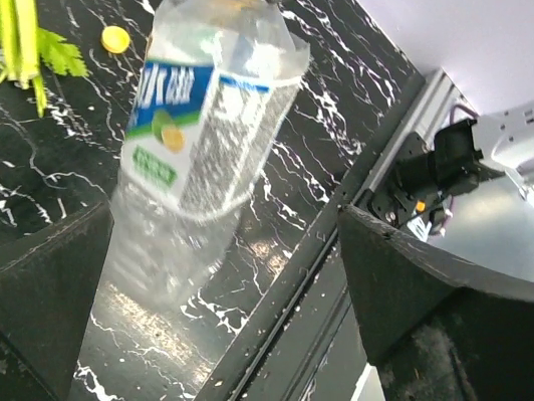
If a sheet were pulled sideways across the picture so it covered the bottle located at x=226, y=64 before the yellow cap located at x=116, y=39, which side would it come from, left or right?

Right.

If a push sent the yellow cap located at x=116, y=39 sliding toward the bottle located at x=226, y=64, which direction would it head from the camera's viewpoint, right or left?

Right.

